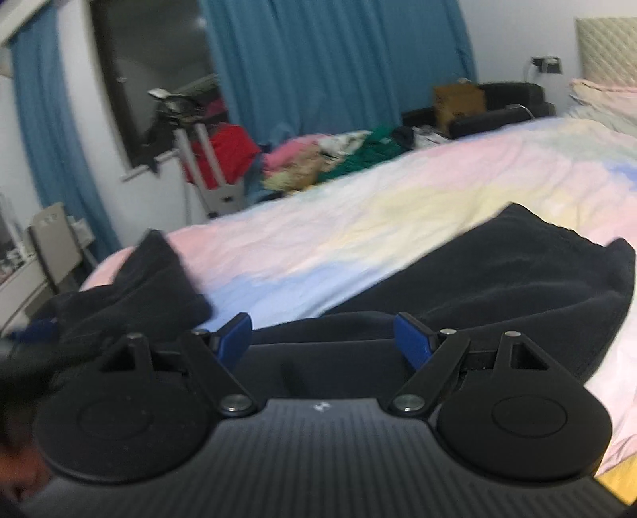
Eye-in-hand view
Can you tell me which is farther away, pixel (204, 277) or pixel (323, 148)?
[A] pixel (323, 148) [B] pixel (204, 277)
A

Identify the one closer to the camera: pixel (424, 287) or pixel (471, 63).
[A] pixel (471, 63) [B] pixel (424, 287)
B

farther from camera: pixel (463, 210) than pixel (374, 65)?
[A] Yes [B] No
B

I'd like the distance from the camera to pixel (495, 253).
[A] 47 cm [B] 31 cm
B

